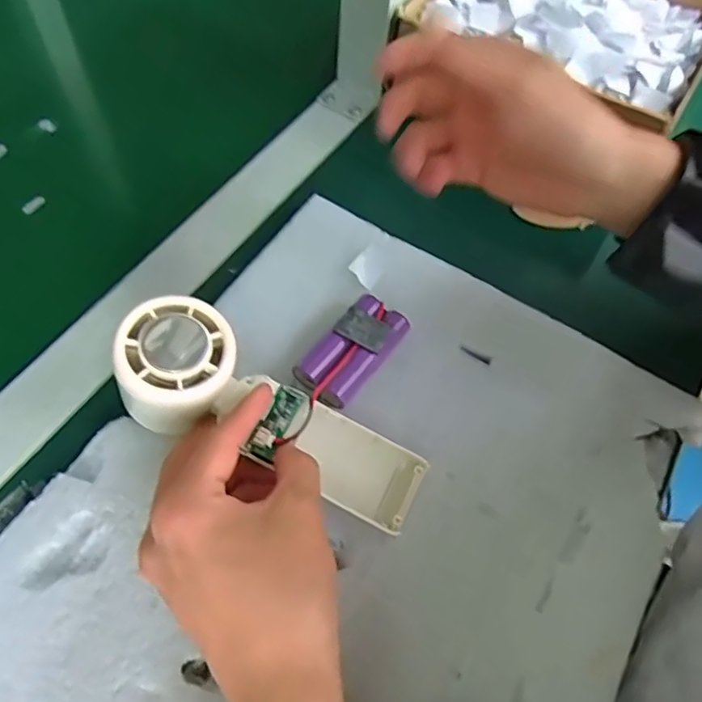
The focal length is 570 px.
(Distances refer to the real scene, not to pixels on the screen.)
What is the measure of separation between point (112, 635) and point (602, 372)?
0.297m

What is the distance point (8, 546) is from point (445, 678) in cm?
21.5

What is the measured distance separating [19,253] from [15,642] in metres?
0.260

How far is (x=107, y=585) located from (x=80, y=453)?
0.070m

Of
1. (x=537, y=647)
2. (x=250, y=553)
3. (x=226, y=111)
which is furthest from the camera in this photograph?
(x=226, y=111)

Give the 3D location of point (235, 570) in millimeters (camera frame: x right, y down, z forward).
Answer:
(-43, 82, 214)

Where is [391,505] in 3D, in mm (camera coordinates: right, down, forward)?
(20, 77, 287)

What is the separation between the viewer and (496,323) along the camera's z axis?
1.171 ft

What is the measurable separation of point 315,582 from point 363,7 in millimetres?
386

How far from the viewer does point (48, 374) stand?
0.330m

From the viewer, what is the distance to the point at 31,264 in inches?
15.94

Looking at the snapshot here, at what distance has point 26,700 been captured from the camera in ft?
0.797

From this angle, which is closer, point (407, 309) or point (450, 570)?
point (450, 570)

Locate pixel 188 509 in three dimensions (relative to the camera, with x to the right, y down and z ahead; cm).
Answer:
(-6.3, 6.2, 22.3)

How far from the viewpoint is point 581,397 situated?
0.337 meters

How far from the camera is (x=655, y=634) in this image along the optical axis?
0.298m

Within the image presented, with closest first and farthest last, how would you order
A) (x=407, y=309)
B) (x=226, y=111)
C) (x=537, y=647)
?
(x=537, y=647) < (x=407, y=309) < (x=226, y=111)

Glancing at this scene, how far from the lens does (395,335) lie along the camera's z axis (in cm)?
32.5

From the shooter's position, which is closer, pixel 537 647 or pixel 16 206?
pixel 537 647

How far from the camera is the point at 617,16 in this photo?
0.417 metres

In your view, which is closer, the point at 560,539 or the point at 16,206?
the point at 560,539

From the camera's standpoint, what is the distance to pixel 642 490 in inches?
12.13

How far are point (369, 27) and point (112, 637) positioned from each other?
0.418 m
